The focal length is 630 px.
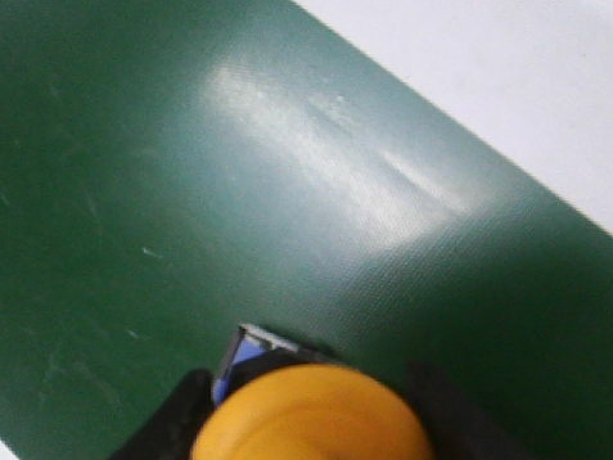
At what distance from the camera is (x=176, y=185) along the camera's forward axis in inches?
6.96

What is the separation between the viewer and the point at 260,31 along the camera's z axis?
17.6cm

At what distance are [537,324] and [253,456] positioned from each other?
94mm

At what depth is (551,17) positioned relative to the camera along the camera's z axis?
0.760 feet

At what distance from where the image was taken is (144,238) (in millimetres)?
177

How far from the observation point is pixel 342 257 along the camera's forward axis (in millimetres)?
165

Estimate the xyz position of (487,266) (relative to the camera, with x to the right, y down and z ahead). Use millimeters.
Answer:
(45, 9, 158)

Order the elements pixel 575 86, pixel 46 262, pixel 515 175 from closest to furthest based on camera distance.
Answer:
pixel 515 175 < pixel 46 262 < pixel 575 86

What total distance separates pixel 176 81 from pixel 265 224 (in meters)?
0.049

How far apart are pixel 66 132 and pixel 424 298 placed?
0.114m

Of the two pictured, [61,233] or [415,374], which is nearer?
[415,374]

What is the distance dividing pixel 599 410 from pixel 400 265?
5.8cm

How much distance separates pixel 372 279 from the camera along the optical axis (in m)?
0.163

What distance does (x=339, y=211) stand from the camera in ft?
0.547

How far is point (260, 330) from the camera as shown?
0.165 metres

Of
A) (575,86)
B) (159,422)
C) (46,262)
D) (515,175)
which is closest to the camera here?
(159,422)

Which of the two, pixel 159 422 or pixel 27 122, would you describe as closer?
pixel 159 422

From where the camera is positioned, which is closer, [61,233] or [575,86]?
[61,233]

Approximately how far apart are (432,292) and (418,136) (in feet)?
0.132

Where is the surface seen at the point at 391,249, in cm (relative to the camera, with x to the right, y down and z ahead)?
(2.2, 0.5, 16.3)

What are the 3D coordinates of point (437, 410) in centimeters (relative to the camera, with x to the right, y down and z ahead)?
(1.9, 2.7, 9.4)

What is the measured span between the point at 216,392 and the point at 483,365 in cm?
7.5

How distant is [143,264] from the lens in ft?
0.579
